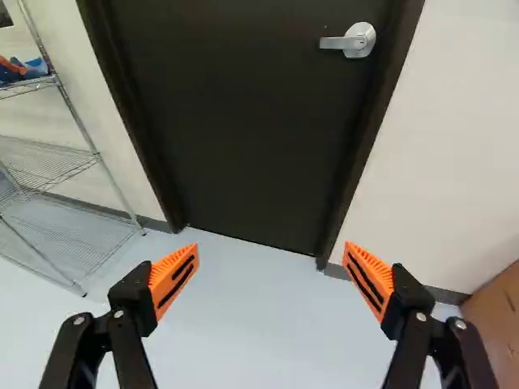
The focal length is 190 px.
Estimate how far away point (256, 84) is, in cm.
65.7
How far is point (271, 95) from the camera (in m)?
0.663
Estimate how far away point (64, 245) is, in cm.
112.8
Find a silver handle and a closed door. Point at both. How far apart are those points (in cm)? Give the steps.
Silver handle: pixel (348, 42), depth: about 48.6 cm
Closed door: pixel (242, 121), depth: about 75.0 cm
Offset across the image: about 31.5 cm
Depth offset = 75.0 - 48.6 = 26.4 cm
Distance = sqrt(offset across the image^2 + depth offset^2) = sqrt(31.5^2 + 26.4^2) = 41.1 cm
